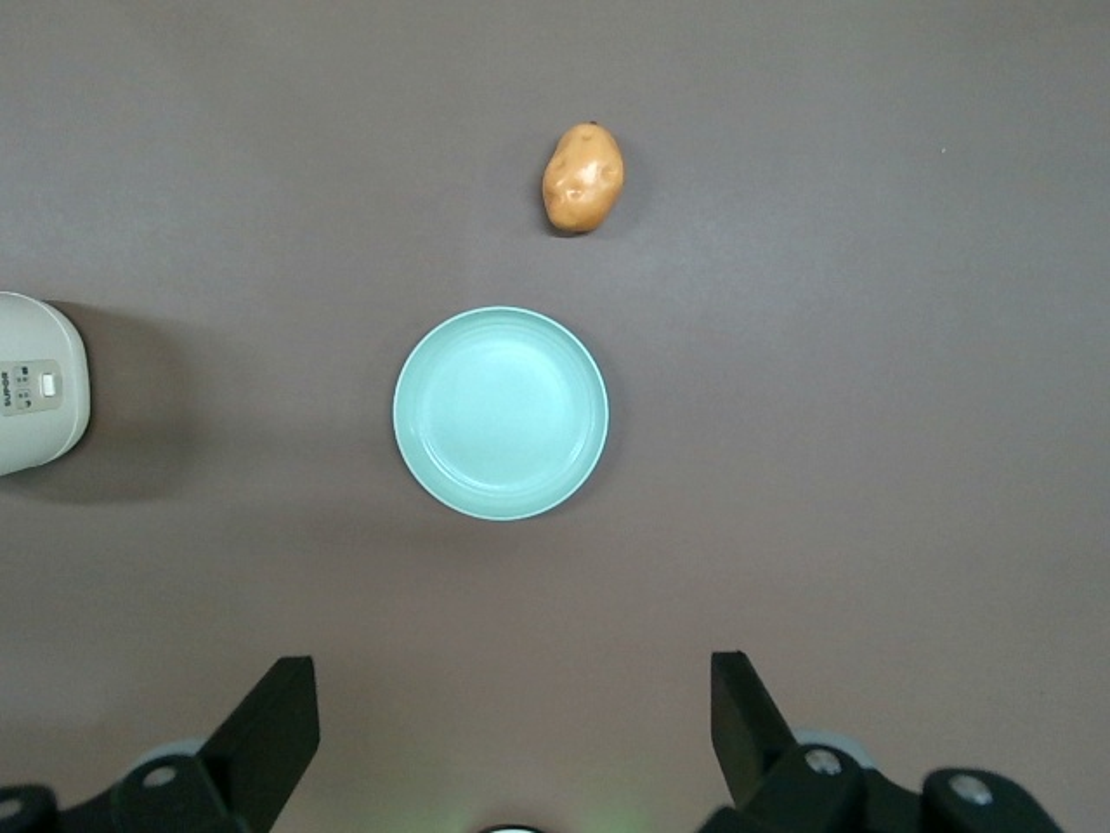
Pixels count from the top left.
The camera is 25.0 inches above the work surface.
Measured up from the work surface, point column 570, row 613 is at 0.0 inches.
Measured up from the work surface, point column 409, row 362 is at 1.0 inches.
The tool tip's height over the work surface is 19.2 inches.
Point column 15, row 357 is 3.8 inches above the work surface.
